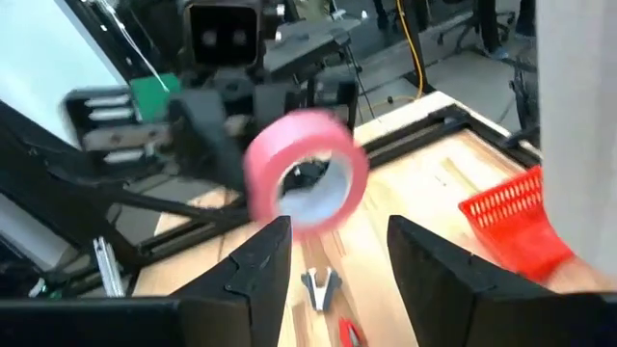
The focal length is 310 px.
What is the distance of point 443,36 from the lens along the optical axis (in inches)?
118.41

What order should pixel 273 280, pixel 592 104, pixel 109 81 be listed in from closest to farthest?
pixel 273 280, pixel 592 104, pixel 109 81

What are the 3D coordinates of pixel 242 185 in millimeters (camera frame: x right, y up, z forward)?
(-32, -5, 140)

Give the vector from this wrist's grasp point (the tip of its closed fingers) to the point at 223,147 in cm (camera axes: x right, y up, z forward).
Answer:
(-5.2, 3.1, 3.3)

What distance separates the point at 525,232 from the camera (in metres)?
0.392

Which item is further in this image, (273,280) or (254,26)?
(254,26)

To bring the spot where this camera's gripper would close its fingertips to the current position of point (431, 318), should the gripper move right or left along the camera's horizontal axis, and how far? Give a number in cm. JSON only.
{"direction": "right", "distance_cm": 1.8}

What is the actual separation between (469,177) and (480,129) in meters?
0.121

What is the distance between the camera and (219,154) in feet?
0.463

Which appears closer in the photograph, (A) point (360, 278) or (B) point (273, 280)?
(B) point (273, 280)

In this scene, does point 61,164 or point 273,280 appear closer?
point 273,280

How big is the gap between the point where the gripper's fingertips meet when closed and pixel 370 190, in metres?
0.471

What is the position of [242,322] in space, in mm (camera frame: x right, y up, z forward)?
(-13, -26, 55)

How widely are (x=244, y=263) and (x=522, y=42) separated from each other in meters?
2.957

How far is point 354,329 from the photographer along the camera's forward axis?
0.375 metres

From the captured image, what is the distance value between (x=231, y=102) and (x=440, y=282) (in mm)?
150

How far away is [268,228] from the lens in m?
0.094

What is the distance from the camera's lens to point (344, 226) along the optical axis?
0.526m

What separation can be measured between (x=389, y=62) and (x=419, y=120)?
272.8 centimetres

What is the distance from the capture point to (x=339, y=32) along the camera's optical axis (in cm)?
103.7

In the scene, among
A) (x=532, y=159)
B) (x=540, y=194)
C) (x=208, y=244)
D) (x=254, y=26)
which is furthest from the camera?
(x=208, y=244)

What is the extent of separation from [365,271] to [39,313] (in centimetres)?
43.8

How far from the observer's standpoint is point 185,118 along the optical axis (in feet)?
0.523

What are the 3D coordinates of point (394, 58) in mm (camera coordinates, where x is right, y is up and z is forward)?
(810, 1173, 3146)

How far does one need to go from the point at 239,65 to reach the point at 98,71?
3.921 m

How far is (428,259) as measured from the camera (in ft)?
0.250

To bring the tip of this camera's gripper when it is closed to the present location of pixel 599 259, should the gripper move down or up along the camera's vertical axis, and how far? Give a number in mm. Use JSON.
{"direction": "down", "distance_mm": 31}
